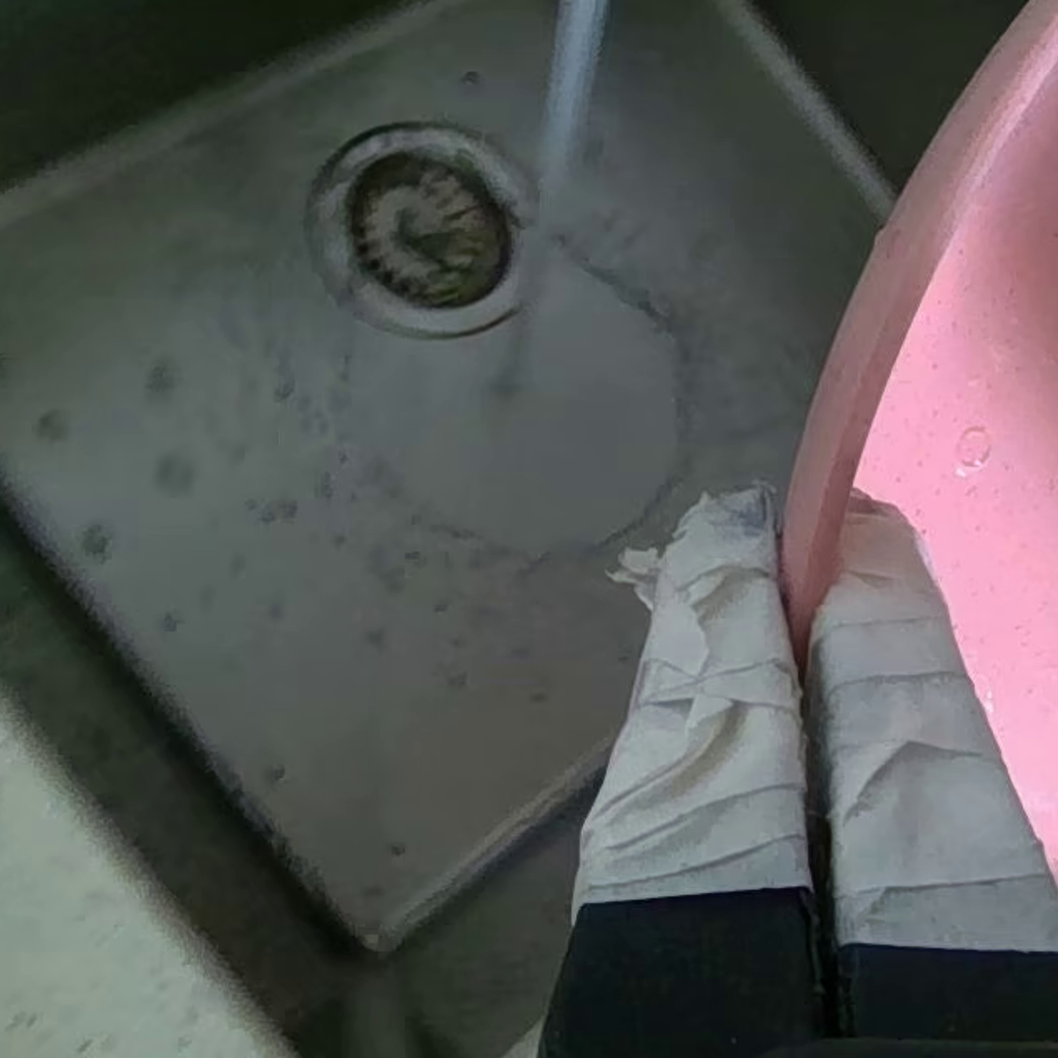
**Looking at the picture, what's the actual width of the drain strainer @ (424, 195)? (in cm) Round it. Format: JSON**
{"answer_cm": 11}

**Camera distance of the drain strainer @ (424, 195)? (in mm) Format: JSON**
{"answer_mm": 577}

